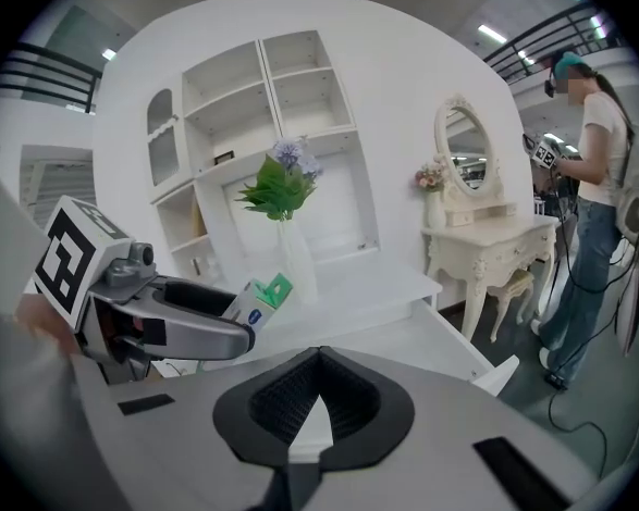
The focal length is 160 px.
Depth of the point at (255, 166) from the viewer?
Close to 697 millimeters.
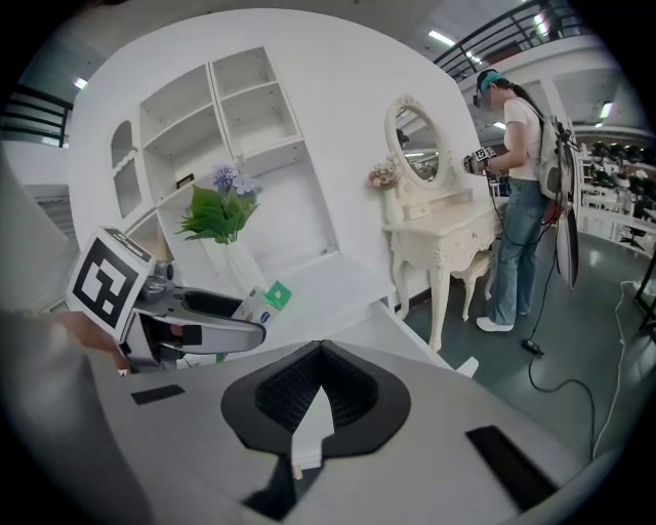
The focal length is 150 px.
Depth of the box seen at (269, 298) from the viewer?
Close to 171 millimeters.
